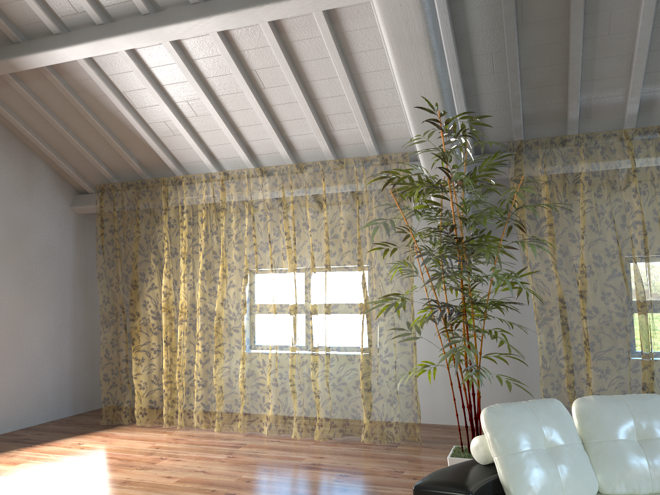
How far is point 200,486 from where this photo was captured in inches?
155

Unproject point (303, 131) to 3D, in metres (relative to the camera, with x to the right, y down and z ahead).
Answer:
(-0.24, -1.07, 5.29)

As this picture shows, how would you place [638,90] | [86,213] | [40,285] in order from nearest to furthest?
[638,90] < [40,285] < [86,213]

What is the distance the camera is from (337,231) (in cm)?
1343

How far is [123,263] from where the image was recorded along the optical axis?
16.2 metres

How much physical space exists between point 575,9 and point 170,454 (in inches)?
179

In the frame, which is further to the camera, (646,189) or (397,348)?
(397,348)

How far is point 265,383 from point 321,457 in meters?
9.01

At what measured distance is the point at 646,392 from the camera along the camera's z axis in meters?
13.0

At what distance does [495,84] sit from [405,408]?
879cm

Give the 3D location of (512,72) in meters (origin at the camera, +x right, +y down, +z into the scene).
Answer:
(1.37, -1.31, 4.29)

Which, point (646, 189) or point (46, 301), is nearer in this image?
point (46, 301)

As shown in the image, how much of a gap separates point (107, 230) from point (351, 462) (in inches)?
545

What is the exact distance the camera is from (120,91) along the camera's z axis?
5155 mm

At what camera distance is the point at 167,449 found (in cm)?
493

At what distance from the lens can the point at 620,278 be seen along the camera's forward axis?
31.9ft

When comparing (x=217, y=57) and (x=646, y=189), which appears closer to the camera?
(x=217, y=57)

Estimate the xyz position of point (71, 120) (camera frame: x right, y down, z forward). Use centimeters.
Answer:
(-254, -124, 561)

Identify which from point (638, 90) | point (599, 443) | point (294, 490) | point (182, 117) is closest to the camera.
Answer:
point (599, 443)

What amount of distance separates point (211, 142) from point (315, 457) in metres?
3.08

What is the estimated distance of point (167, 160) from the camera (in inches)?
230

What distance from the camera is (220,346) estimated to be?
21.9 m

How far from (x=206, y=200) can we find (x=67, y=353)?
8.83 m
